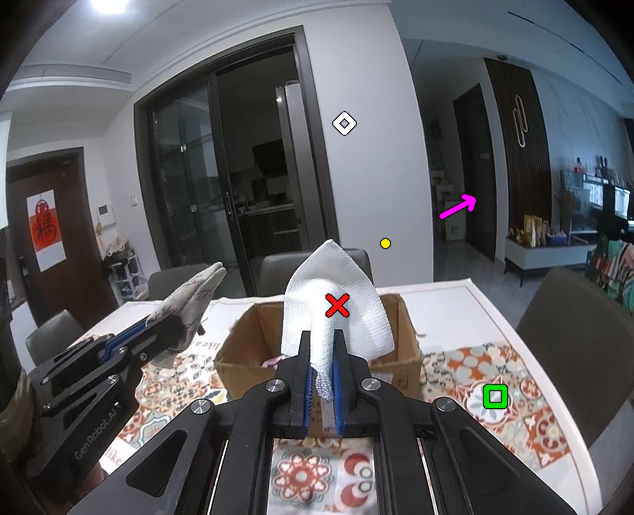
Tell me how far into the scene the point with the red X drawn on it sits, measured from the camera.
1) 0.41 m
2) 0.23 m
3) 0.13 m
3

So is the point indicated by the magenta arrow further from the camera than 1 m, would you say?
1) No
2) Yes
2

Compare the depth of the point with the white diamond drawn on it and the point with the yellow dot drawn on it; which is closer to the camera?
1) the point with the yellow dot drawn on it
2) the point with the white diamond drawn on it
2

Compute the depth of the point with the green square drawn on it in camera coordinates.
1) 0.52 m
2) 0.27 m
2

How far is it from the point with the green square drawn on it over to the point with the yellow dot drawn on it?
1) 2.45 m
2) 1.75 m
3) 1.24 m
3

